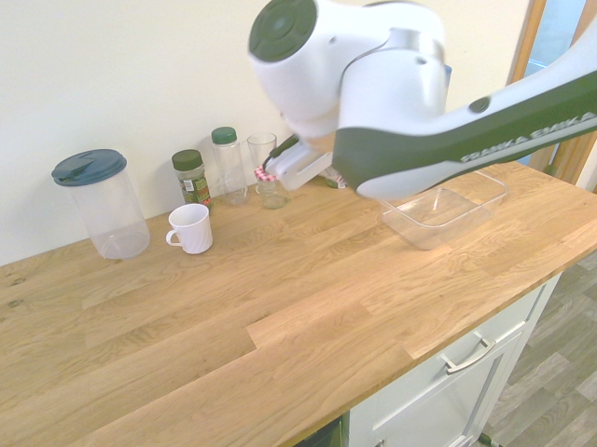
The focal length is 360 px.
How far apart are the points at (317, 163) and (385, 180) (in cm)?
21.6
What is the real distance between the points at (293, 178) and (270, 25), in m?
0.224
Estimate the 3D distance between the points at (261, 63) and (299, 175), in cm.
20.6
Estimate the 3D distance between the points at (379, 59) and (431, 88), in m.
0.051
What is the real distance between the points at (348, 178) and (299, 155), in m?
0.158
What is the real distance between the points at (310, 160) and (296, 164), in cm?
2.6
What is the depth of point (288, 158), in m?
0.481
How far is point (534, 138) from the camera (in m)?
0.255
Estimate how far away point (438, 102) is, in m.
0.308
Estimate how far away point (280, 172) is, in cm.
49.0
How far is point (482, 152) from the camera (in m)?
0.270
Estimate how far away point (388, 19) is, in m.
0.312
